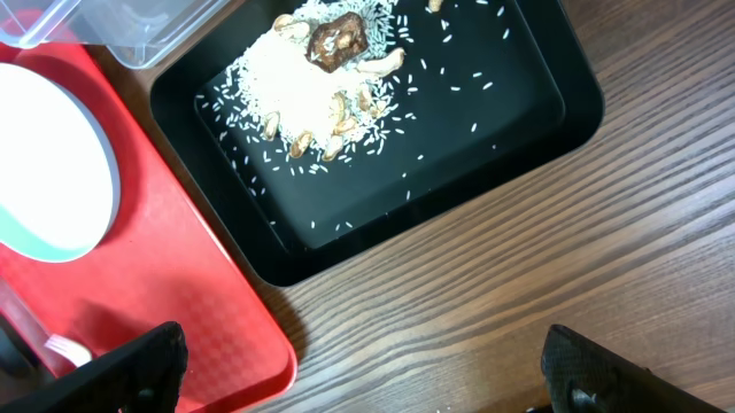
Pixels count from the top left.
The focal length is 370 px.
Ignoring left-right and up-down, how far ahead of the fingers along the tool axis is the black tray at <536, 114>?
19.0 centimetres

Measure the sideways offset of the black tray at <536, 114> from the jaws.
Right: 11.9 centimetres

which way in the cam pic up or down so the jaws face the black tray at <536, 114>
Up

